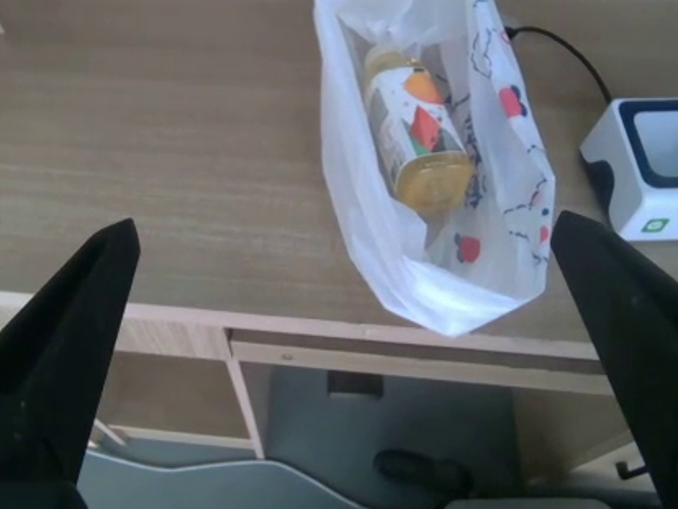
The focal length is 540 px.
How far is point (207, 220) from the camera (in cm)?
47.0
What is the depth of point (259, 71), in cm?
57.8
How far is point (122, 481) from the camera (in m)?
1.01
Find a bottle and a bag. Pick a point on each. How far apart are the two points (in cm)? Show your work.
Bottle: at (429, 167), depth ≈ 43.5 cm
Bag: at (436, 282), depth ≈ 34.3 cm
Gap in the image plane ≈ 9.1 cm
Depth gap = 43.5 − 34.3 = 9.2 cm
Straight-line distance = √(gap in the image plane² + depth gap²) = √(9.1² + 9.2²) = 12.9 cm
